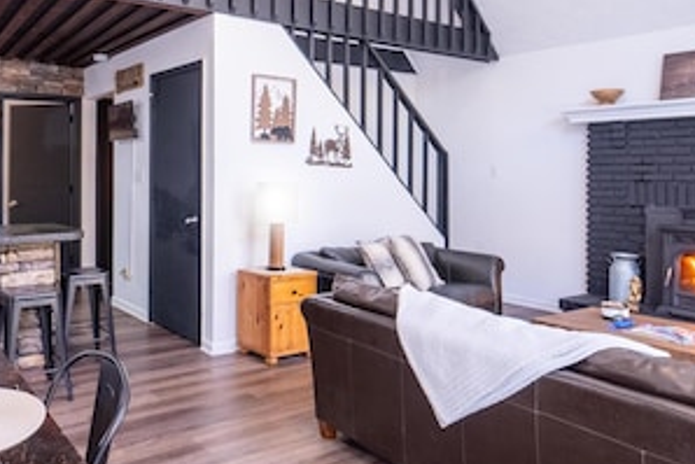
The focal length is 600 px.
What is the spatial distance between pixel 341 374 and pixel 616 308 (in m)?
2.19

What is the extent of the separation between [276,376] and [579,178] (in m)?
3.72

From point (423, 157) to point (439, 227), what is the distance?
78 cm

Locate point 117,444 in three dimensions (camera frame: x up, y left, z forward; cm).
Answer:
(-104, 114, 288)

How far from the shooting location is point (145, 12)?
4197 millimetres

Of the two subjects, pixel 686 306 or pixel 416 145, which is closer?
pixel 686 306

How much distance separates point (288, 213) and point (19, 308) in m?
2.18

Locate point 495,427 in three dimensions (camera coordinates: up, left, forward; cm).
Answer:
(-68, -48, 241)

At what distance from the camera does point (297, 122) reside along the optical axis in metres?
4.90

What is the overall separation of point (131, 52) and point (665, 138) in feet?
15.4

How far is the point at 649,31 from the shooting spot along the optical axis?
5753 millimetres

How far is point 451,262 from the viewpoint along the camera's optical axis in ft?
17.6

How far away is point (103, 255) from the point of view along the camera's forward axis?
20.9 feet

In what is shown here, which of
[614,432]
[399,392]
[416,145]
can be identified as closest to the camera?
[614,432]

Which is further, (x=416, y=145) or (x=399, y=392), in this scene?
(x=416, y=145)

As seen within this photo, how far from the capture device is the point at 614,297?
582 centimetres

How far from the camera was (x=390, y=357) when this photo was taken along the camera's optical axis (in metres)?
2.72

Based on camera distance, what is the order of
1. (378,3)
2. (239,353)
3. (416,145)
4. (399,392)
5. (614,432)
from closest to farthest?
(614,432)
(399,392)
(239,353)
(378,3)
(416,145)

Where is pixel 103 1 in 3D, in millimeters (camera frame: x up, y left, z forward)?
(1618, 1696, 3807)

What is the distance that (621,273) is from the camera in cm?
571

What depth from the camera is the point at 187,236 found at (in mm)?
4658

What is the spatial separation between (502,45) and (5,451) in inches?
249
